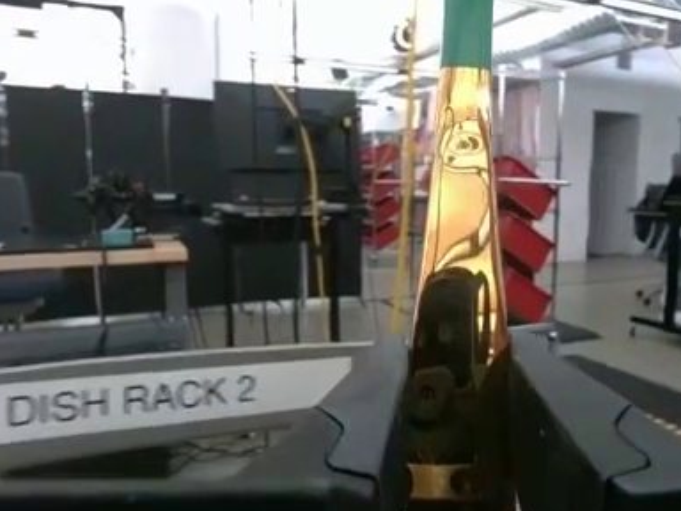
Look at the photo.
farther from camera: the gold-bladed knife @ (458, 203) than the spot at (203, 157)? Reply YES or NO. NO.
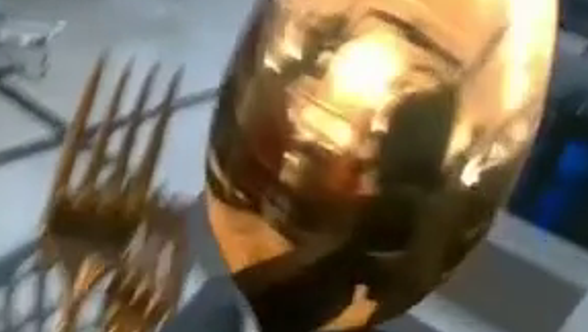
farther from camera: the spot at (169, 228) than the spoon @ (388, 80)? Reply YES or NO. YES.
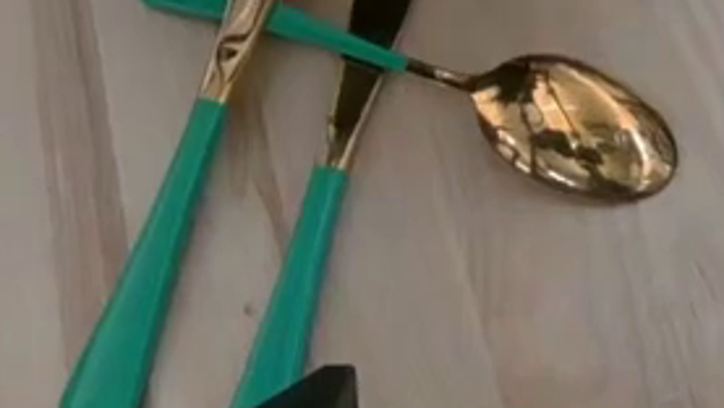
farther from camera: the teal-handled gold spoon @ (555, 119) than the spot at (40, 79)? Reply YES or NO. NO.
